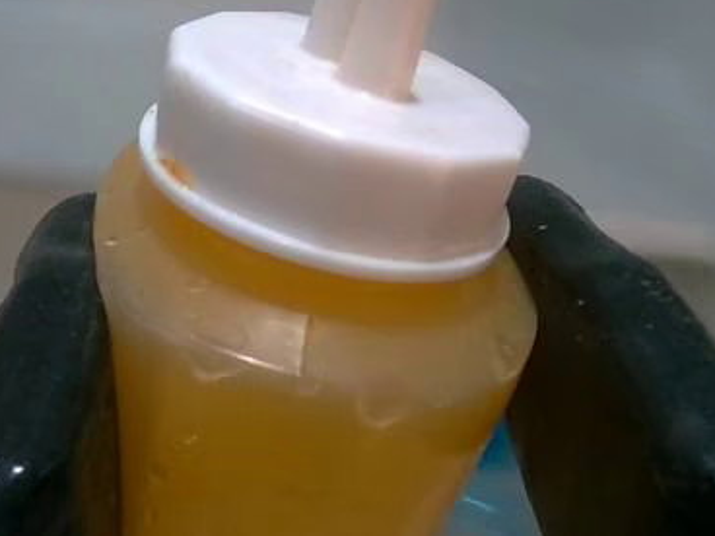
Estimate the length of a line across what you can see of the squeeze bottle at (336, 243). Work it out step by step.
Real size ≈ 3.6 cm
Edges: (98, 253), (506, 237)
Apparent size = √((506 - 98)² + (253 - 237)²) = 408 px
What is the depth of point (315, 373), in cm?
6.0
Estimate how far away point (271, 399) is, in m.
0.06
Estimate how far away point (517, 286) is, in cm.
7.4
